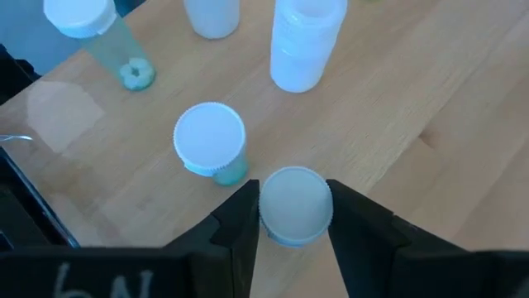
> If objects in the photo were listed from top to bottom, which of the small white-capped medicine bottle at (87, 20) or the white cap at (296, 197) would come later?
The white cap
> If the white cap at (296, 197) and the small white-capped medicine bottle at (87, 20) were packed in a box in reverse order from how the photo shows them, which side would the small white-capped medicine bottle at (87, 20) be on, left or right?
Right
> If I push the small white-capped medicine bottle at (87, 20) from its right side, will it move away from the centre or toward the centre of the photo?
Away from the centre
